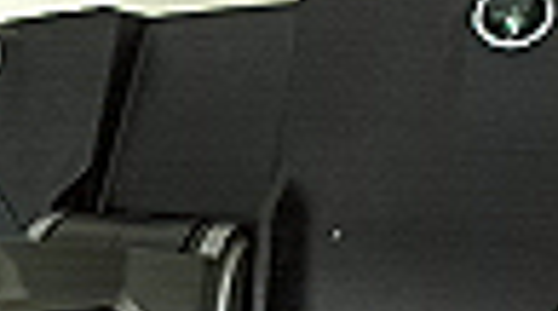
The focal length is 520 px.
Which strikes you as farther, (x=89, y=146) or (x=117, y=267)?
(x=89, y=146)

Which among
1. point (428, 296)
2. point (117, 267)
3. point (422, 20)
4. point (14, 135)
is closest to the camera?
point (117, 267)

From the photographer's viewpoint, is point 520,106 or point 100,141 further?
point 100,141

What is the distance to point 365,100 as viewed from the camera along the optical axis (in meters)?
0.442

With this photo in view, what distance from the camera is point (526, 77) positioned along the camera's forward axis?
1.388 feet

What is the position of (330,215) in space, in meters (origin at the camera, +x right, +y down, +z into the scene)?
(0.040, 0.048, 0.416)

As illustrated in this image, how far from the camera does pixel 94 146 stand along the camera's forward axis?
0.501 metres

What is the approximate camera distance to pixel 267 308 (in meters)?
0.375

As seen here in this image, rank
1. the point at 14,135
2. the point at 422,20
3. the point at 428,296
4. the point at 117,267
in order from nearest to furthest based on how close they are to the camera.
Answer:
1. the point at 117,267
2. the point at 428,296
3. the point at 422,20
4. the point at 14,135

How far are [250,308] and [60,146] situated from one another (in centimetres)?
27.3

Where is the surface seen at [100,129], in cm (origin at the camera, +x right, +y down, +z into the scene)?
(-17.9, -2.7, 50.9)

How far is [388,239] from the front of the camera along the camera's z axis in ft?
1.335

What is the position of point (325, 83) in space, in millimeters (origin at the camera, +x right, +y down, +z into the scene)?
(37, -60, 452)

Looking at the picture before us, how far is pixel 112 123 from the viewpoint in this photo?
20.62 inches

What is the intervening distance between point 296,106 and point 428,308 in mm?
190

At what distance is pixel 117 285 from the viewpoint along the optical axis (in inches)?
10.32

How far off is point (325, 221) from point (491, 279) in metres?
0.124

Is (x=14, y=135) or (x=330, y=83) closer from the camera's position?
(x=330, y=83)

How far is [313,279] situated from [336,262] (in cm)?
2.2

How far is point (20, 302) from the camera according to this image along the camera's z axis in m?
0.195

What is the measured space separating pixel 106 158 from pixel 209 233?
0.679 ft

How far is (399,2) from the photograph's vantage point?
0.461m

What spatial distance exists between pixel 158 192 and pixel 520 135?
0.311 meters
